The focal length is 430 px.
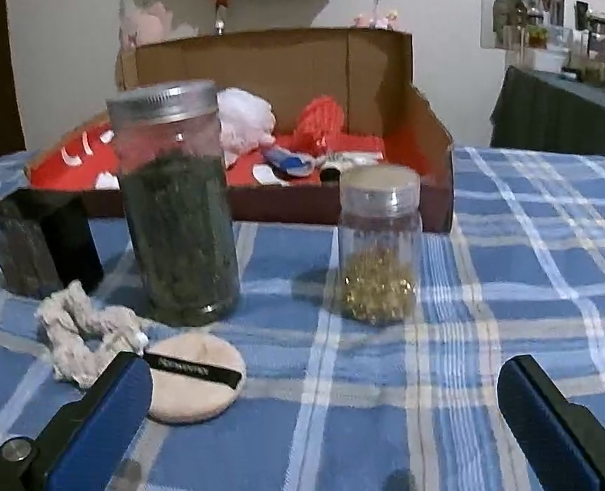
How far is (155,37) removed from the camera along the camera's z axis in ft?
3.997

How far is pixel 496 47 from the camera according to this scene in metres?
1.182

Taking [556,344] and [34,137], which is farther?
[34,137]

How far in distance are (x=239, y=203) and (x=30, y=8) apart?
1.656 metres

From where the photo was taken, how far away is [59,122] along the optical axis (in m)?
1.491

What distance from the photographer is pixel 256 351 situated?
0.214m

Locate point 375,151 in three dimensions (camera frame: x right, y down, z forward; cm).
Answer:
(8.5, -11.0, 49.2)

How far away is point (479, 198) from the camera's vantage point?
37.0cm

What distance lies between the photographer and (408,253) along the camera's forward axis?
218mm

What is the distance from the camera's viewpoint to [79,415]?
0.255ft

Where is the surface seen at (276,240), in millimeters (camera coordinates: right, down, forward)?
(-18, -3, 304)

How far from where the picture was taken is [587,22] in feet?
2.916

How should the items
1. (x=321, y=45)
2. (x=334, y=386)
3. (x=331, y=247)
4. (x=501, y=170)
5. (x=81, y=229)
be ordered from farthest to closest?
(x=321, y=45) → (x=501, y=170) → (x=331, y=247) → (x=81, y=229) → (x=334, y=386)

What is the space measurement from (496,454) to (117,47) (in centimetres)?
159.4

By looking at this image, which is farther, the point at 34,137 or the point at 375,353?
the point at 34,137

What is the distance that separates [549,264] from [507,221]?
0.222 feet

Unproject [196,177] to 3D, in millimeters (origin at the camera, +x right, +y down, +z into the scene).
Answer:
(-51, -32, 201)

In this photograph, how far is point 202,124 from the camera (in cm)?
19.5

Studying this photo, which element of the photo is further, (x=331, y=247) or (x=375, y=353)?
(x=331, y=247)

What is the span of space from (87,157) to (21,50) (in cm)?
146.6

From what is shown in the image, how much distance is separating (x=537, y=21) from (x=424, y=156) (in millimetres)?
1178

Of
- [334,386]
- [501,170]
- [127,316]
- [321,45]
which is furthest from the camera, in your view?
[321,45]

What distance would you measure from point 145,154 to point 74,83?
61.56 inches
